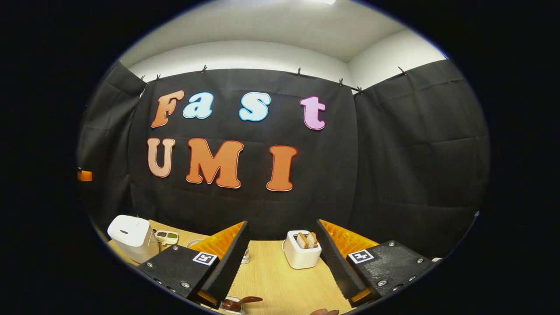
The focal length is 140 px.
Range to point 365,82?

1.119m

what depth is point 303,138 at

0.850m

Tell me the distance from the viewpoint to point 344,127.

0.923m

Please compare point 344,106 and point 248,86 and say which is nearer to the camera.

point 248,86

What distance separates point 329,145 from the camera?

0.879m

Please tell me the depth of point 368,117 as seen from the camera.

0.873m

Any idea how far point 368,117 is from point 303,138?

0.566m

